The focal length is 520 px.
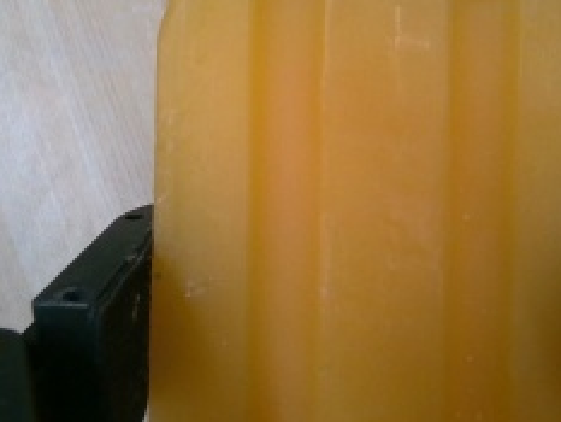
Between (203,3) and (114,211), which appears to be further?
(114,211)

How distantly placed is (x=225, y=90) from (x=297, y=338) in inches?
1.48

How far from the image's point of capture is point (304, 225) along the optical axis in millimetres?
75

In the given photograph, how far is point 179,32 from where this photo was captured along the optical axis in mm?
77

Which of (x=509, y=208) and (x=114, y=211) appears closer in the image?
(x=509, y=208)

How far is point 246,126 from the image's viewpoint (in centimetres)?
7.7

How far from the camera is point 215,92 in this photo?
77mm

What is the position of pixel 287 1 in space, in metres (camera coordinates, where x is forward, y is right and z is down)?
(0.076, 0.001, -0.031)

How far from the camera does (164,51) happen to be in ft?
0.257

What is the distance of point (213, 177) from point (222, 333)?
23 millimetres

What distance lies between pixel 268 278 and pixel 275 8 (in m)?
0.040

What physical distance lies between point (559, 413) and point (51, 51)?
7.77 inches

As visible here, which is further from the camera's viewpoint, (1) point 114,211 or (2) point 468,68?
(1) point 114,211

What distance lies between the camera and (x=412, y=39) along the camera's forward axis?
0.074m

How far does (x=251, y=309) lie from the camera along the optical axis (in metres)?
0.078

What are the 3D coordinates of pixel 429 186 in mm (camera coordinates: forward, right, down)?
(74, 22, -4)

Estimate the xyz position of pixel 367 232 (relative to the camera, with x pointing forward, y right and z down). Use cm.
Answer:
(7.5, 1.3, 0.3)

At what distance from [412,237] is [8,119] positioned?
0.173 meters

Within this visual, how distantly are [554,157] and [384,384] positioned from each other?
0.042 metres

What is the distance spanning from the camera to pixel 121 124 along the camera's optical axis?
0.196 m

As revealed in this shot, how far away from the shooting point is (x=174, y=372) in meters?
0.080
